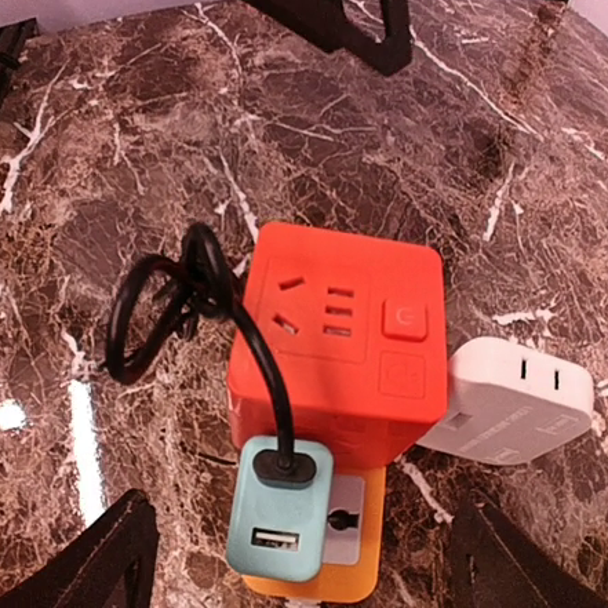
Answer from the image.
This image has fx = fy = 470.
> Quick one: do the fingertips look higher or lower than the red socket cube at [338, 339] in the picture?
Lower.
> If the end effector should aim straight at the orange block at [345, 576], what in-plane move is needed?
Right: 0.014 meters; down: 0.067 meters.
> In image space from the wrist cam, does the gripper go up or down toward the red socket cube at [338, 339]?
Up.
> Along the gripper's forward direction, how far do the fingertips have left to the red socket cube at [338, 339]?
0.045 meters.
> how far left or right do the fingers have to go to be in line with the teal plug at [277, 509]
Left: 0.007 meters.
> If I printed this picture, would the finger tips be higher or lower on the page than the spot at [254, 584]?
Higher.
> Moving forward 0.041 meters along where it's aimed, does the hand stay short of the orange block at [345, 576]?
No.
